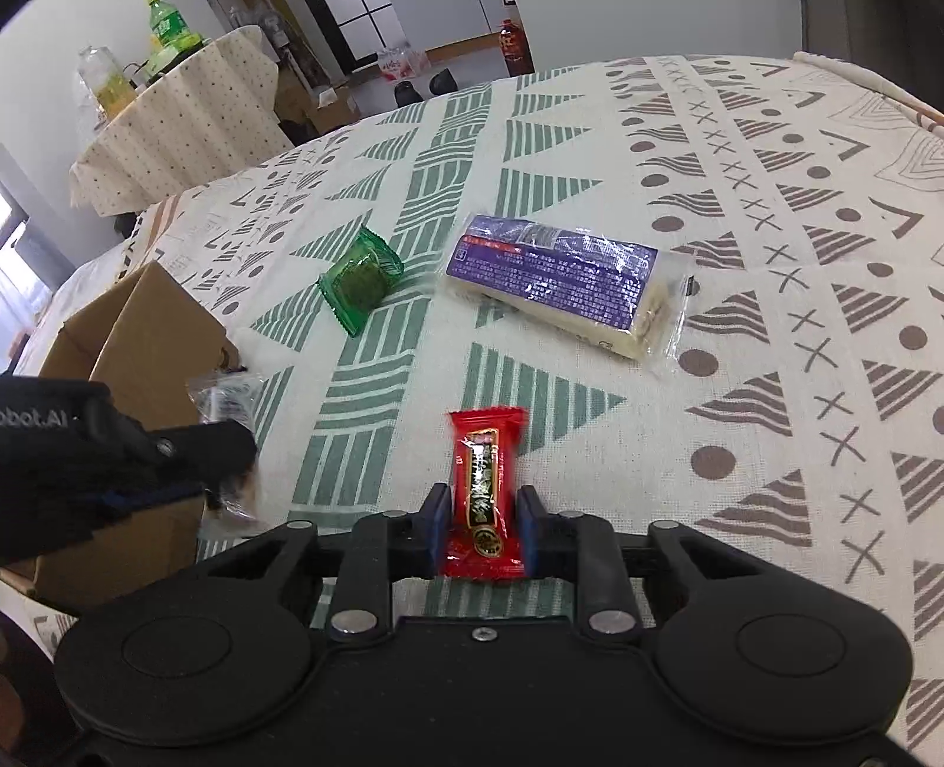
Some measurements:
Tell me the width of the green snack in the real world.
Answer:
50 mm.
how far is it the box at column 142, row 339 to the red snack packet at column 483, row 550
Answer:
208 mm.
